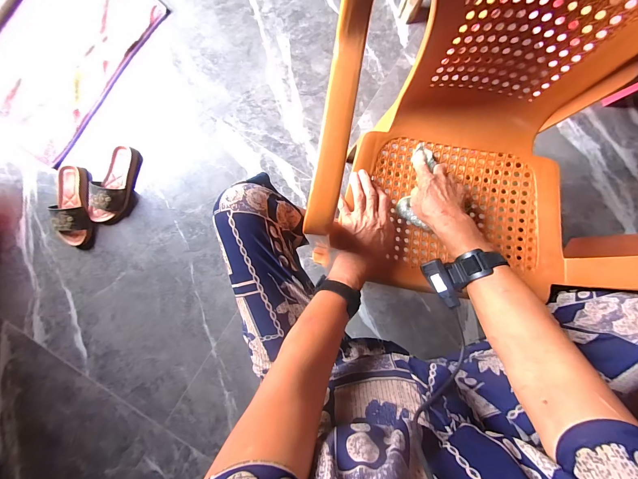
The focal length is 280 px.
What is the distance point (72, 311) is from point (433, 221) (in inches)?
38.09

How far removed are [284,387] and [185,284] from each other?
636 mm

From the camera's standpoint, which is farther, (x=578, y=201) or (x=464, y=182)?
(x=578, y=201)

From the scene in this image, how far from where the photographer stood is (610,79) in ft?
1.467

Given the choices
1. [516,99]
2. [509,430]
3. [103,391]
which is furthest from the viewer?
[103,391]

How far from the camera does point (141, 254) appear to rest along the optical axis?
79.9 centimetres

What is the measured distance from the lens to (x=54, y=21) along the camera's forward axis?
0.848 m

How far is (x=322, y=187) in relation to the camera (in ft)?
0.974

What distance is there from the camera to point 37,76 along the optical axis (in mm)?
832

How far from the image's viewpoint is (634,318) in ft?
1.220

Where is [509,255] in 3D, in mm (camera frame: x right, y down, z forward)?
(328, 28, 488)

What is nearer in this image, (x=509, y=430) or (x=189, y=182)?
(x=509, y=430)

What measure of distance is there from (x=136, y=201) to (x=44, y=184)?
0.309 metres

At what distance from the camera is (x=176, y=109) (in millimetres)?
815

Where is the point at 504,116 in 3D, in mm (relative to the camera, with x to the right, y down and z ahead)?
(310, -206, 473)

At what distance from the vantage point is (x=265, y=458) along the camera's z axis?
205 mm

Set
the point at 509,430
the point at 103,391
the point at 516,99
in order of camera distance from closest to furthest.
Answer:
the point at 509,430, the point at 516,99, the point at 103,391

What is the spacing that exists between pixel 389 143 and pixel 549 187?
0.281 meters

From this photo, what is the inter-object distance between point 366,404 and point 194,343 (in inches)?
24.48

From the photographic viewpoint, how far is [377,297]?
0.795m

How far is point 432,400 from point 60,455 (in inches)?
42.20

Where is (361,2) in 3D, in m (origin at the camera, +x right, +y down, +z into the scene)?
(0.042, -0.234, 0.280)
